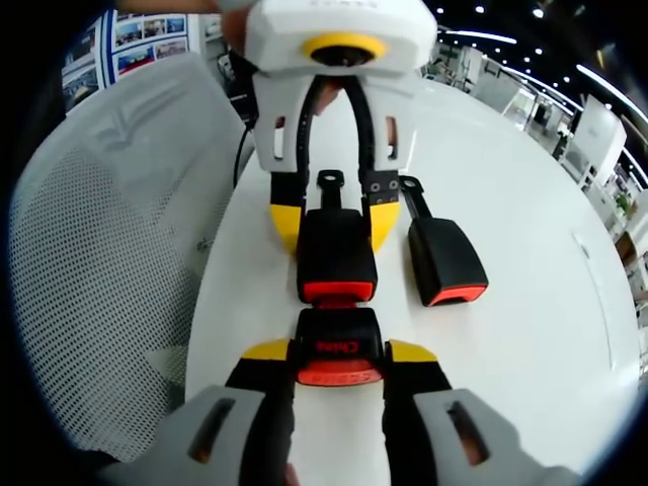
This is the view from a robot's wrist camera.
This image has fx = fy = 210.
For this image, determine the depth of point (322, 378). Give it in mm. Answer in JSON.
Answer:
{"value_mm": 98}
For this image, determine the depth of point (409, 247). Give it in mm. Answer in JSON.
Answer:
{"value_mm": 177}
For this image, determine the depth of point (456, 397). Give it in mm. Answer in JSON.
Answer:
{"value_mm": 50}
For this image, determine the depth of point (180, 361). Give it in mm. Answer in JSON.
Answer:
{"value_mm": 126}
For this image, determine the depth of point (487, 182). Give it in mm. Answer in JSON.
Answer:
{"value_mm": 255}
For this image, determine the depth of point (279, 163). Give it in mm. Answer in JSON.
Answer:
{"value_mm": 120}
